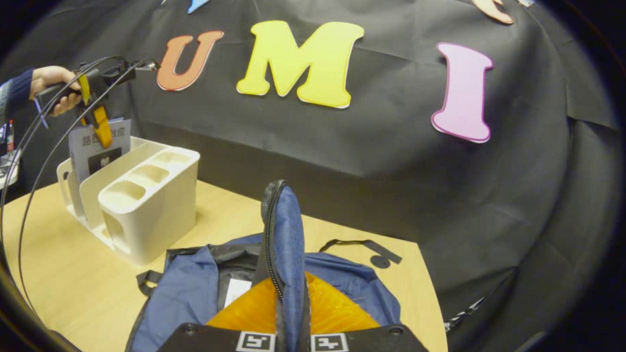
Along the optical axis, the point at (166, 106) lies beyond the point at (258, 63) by 3.6 inches.
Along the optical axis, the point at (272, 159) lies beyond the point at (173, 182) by 11.3 inches.
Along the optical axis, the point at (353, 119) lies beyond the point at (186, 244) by 6.3 inches.
